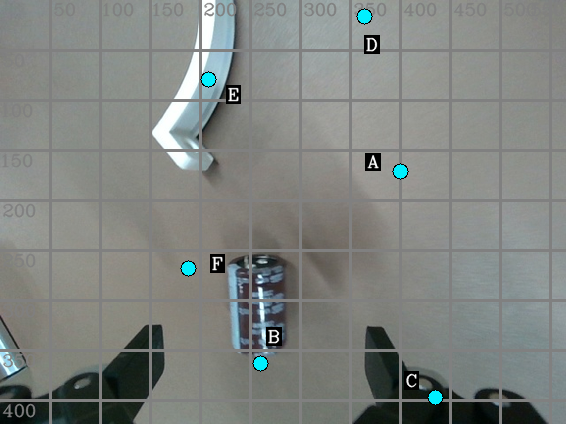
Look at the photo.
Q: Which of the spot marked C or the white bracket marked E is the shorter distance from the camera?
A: the spot marked C
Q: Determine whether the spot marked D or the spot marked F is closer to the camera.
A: the spot marked D
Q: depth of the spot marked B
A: 8.1 inches
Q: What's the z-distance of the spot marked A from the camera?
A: 6.6 inches
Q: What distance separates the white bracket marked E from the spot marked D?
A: 3.1 inches
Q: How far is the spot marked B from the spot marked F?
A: 2.8 inches
